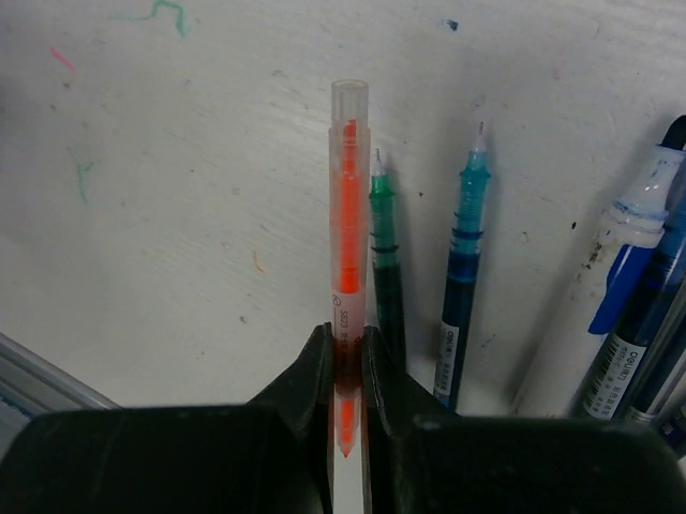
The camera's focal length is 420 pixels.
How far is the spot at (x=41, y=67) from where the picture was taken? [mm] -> Approx. 176 mm.
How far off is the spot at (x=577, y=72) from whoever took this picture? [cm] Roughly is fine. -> Approx. 11 cm.
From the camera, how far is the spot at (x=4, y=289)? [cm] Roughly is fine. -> Approx. 26 cm.
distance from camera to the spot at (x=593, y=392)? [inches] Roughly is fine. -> Approx. 5 in.
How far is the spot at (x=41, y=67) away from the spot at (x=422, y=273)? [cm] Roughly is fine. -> Approx. 18 cm.
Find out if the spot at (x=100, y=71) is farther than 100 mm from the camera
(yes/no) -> Yes.
